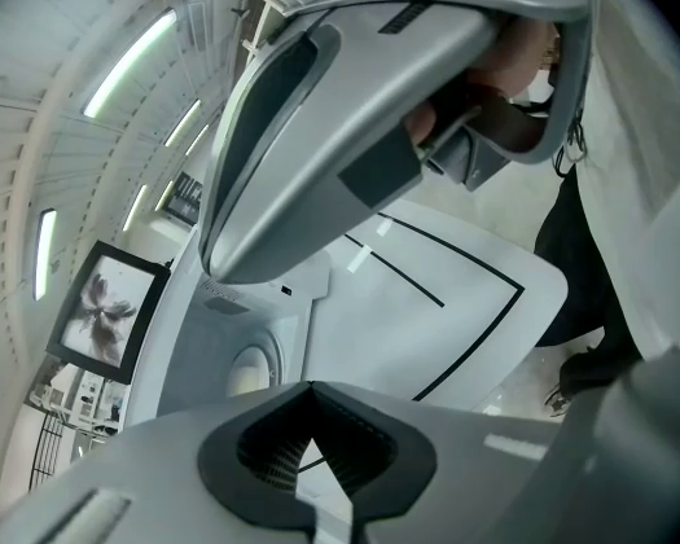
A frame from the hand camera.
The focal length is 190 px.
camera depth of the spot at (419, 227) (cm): 32.9
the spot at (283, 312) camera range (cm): 32.5
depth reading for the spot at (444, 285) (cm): 25.8
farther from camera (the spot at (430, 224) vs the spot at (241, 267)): spot at (430, 224)
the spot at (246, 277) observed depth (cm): 7.4
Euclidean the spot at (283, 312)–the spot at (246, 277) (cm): 26.8
